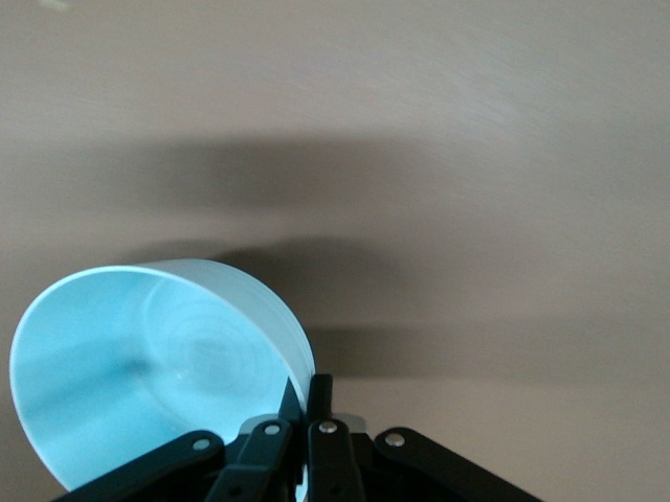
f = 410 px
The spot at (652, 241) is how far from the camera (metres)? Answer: 0.175 metres
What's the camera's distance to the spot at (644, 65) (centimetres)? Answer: 15.8 centimetres
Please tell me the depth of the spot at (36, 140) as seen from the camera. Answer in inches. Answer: 7.2 inches
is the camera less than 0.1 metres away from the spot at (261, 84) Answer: no
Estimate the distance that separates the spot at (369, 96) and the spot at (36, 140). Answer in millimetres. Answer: 152 millimetres
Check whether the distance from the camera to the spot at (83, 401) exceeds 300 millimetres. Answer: no
